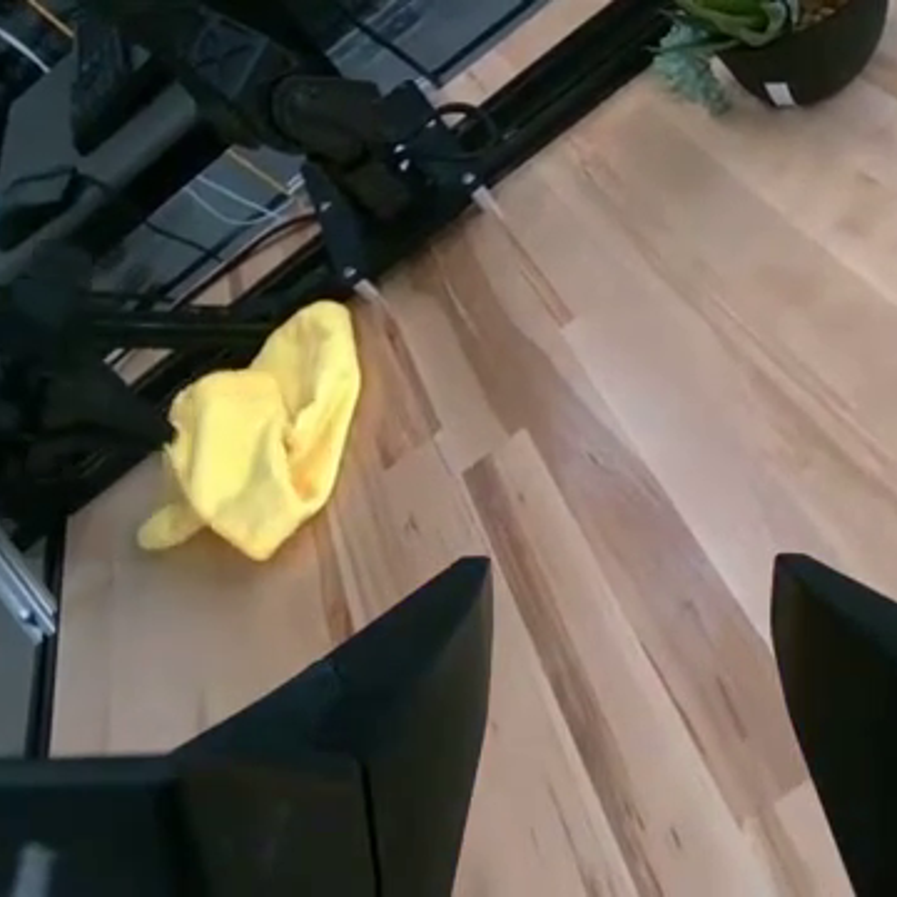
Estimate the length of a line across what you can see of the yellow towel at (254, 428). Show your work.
Real size ≈ 11.4 cm
Endpoints: (174, 408), (343, 452)
Apparent size = √((343 − 174)² + (452 − 408)²) = 175 px
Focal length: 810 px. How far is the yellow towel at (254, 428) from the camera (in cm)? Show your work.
Distance = focal length × real size / apparent size = 810 × 11.4 / 175 = 52.8 cm
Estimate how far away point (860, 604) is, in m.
0.088
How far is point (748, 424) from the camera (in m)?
0.372
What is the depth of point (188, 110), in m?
0.838
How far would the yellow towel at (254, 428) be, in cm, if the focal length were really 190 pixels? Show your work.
Distance = focal length × real size / apparent size = 190 × 11.4 / 175 = 12.4 cm
